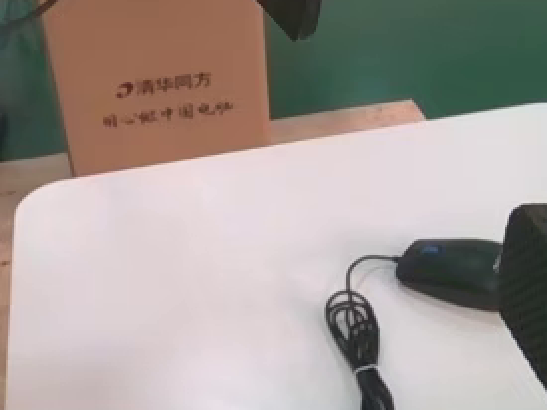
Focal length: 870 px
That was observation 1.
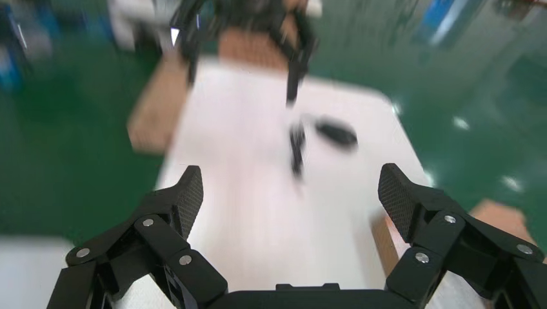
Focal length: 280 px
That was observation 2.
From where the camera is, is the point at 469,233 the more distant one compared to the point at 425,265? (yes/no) Yes.
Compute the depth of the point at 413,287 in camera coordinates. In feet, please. 0.2 ft.
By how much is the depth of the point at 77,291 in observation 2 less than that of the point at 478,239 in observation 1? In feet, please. 2.0 ft.
